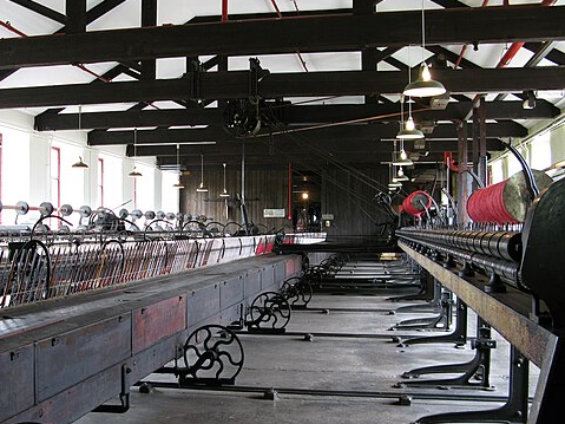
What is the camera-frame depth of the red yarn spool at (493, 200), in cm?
416.0
